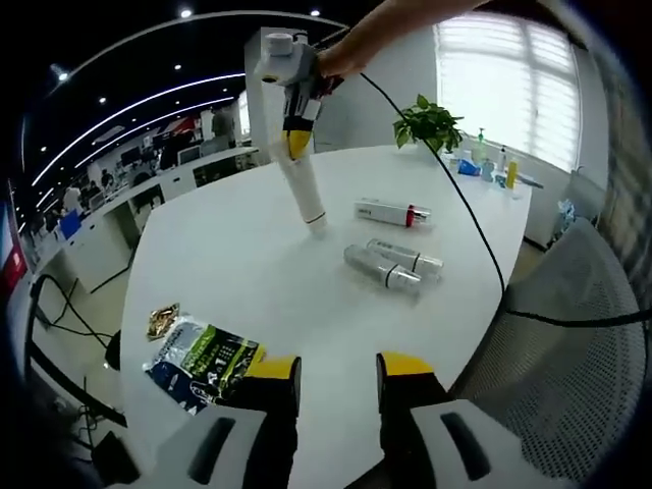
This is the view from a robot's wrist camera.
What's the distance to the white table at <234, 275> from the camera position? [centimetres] 32.4 centimetres
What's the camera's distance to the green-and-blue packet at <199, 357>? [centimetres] 20.0 centimetres
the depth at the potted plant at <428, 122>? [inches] 32.6 inches
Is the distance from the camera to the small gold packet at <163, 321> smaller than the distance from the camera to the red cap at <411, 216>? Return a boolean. True
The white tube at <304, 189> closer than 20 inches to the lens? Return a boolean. True
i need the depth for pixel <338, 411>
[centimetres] 16.2 centimetres
